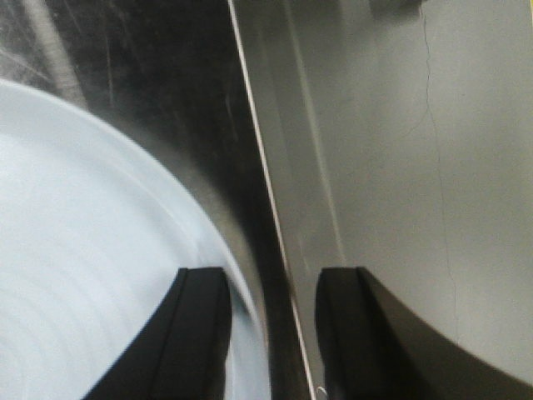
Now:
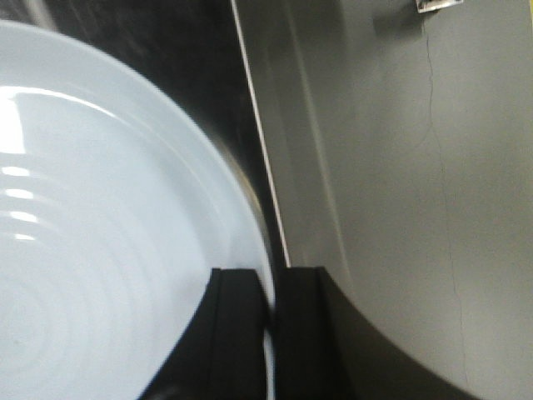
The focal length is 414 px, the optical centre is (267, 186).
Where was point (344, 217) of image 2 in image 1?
[340, 201]
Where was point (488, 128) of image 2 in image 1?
[484, 111]
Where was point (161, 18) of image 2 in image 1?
out of view
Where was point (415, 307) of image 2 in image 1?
[411, 290]
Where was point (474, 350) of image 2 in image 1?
[468, 332]
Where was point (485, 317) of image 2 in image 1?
[480, 300]
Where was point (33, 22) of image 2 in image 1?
out of view
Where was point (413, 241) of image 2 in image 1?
[409, 225]
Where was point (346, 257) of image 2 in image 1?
[341, 241]
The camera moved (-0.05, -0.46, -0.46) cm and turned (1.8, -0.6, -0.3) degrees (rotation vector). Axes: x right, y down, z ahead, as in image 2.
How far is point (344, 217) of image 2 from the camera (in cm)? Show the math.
Match in image 1: (340, 201)
Lens distortion: small
Corrected for the turn = (340, 201) rotated by (-1.8, 0.6, 0.3) degrees = (344, 214)
Disparity in y = 214 − 217 = -3 px, too small to triangulate
Depth ≈ 95.1 cm
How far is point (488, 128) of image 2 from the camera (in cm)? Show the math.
Match in image 1: (484, 111)
Lens distortion: small
Corrected for the turn = (484, 111) rotated by (-1.8, 0.6, 0.3) degrees = (489, 125)
Disparity in y = 125 − 128 = -3 px, too small to triangulate
Depth ≈ 93.6 cm
